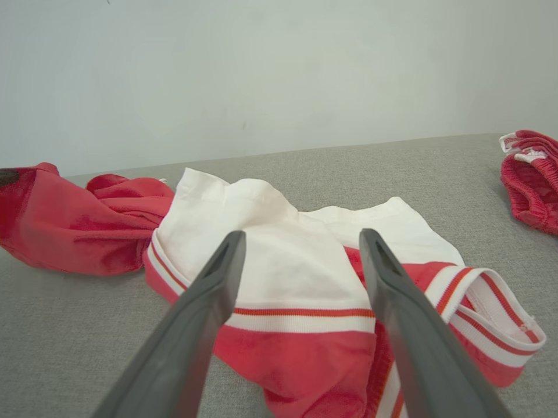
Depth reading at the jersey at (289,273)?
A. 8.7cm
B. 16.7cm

B

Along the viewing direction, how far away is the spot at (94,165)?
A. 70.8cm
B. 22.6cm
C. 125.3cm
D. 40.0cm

A

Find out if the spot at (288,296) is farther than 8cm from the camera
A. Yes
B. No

A

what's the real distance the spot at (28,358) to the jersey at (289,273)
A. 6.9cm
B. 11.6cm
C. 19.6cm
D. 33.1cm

C

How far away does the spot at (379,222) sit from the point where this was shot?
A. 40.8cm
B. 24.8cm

B

